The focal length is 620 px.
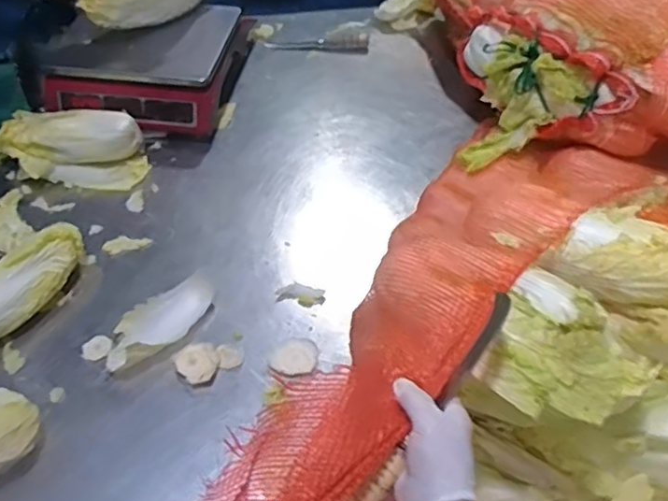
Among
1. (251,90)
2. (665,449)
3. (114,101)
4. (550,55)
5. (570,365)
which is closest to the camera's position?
(570,365)

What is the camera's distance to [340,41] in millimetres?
1207

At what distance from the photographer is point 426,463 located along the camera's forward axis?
0.453m

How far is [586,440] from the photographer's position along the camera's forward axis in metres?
0.634

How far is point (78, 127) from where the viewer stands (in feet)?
3.142

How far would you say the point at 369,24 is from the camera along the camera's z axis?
126.9 centimetres

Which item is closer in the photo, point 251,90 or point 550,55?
point 550,55

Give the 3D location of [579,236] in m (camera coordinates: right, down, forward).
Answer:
(0.247, -0.013, 0.654)

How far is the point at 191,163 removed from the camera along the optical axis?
39.98 inches

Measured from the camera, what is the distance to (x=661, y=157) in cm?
82.3

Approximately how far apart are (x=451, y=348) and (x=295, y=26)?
3.031 ft

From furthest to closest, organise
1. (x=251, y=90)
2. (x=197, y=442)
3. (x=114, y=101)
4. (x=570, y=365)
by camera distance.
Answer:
1. (x=251, y=90)
2. (x=114, y=101)
3. (x=197, y=442)
4. (x=570, y=365)

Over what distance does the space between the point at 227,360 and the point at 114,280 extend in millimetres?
224

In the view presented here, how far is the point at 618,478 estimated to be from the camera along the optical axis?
622 mm

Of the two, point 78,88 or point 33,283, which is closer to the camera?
point 33,283

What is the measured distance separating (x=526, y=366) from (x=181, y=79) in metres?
0.716

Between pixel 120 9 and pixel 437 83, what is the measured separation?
1.859 ft

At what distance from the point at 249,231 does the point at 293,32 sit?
53.6 centimetres

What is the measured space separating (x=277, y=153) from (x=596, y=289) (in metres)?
0.550

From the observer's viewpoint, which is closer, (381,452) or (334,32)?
(381,452)

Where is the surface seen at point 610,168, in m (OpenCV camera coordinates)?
(0.322, -0.096, 0.763)

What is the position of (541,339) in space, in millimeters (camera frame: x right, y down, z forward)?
(178, 77, 555)

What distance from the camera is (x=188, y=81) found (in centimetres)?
100.9
